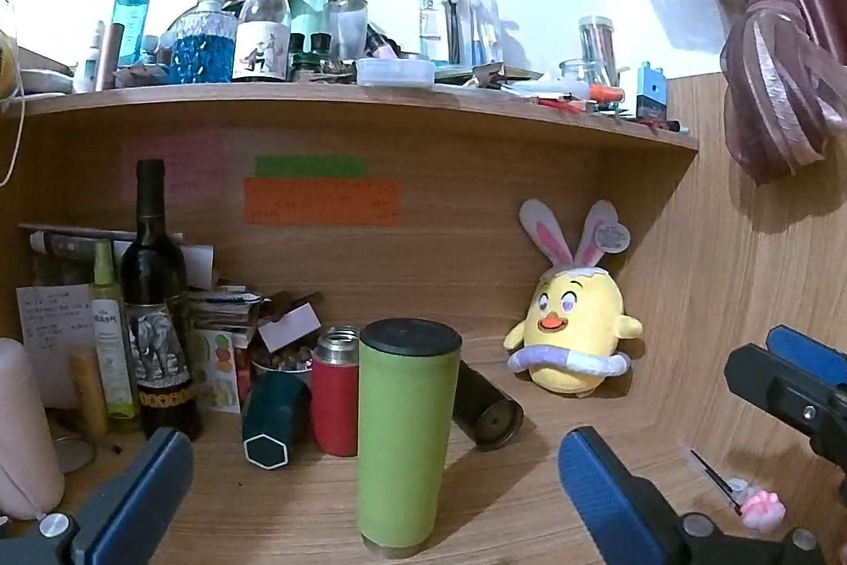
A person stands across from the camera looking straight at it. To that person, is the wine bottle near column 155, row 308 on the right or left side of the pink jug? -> left
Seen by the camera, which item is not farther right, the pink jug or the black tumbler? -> the pink jug
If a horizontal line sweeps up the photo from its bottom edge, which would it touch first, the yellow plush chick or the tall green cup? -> the tall green cup
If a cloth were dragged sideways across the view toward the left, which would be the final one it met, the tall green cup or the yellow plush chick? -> the tall green cup
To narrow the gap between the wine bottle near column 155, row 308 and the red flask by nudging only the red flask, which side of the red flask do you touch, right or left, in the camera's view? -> right
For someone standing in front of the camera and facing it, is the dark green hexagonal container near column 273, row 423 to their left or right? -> right
